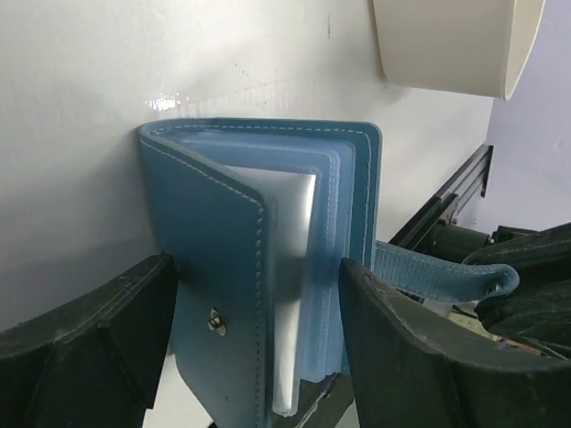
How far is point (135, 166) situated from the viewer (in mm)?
149

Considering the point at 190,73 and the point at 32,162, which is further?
the point at 190,73

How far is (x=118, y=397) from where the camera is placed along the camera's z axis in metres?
0.091

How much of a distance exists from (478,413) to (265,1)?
0.178 meters

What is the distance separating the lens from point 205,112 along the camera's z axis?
17.1cm

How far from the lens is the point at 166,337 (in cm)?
13.2

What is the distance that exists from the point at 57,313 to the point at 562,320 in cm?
14.1

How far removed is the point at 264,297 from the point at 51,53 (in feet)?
0.291

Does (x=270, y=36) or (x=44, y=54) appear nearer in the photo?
(x=44, y=54)

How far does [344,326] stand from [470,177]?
0.611 meters

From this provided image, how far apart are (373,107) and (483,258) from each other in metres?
0.179

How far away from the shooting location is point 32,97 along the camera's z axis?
114 millimetres

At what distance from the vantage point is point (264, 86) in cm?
19.8

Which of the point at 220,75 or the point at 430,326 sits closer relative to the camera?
the point at 430,326

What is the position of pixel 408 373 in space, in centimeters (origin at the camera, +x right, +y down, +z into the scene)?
(2.0, 2.6, 7.1)

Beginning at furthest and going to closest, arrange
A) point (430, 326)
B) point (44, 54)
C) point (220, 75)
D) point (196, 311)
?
point (220, 75), point (196, 311), point (44, 54), point (430, 326)

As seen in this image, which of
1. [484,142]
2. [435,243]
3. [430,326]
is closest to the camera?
[430,326]

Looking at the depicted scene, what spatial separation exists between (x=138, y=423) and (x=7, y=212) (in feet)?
0.220

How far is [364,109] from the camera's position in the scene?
295mm

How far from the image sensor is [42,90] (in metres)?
0.116

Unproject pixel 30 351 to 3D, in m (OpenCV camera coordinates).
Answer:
(-0.039, 0.021, 0.063)

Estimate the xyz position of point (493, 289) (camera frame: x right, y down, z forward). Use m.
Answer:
(0.069, 0.025, 0.144)

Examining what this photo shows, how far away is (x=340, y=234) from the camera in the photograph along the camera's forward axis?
0.154 meters
